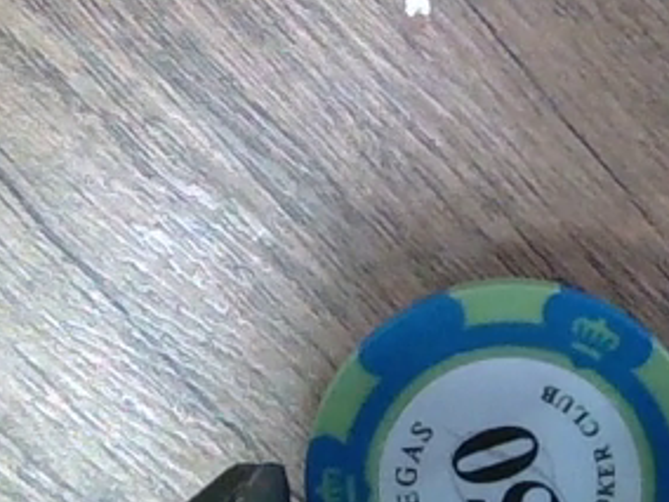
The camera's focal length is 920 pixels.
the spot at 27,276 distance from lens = 4.4 inches
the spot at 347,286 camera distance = 4.2 inches
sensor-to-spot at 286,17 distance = 4.0 inches
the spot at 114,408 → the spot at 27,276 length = 0.7 inches
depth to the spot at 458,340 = 3.7 inches
